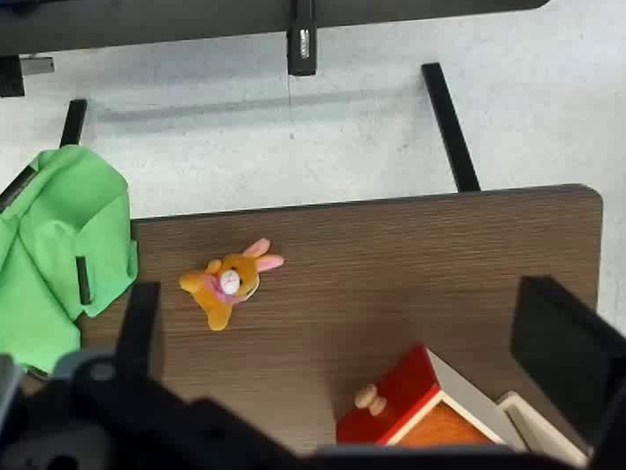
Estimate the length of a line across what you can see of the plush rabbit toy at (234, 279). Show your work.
Actual span: about 7.7 cm
Endpoints: (199, 304), (271, 254)
Span in pixels = sqrt((271 - 199)^2 + (304 - 254)^2) = 88 px
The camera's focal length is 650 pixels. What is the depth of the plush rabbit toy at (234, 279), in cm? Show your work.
Distance from the camera = focal length * actual span / span in pixels = 650 * 7.7 / 88 = 56.9 cm
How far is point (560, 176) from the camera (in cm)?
122.2
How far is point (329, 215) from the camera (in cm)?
56.2
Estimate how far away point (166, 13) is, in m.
0.526
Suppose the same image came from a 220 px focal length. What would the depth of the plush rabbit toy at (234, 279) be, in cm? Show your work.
Distance from the camera = focal length * actual span / span in pixels = 220 * 7.7 / 88 = 19.2 cm
